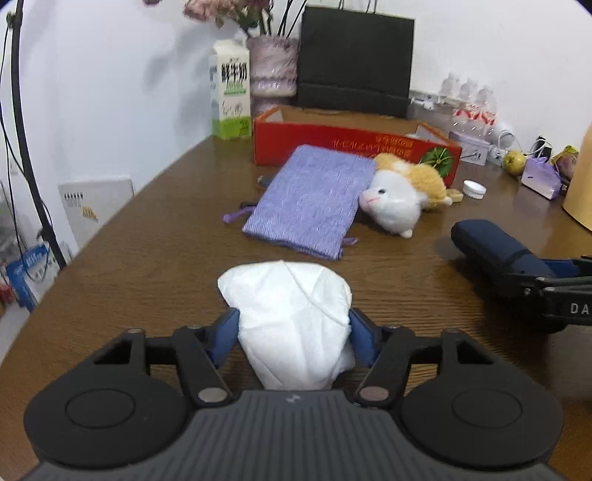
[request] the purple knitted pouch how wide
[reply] About 0.091 meters across.
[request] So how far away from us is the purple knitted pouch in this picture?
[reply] The purple knitted pouch sits about 0.258 meters away.
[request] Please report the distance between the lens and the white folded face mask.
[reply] Its depth is about 0.148 meters.
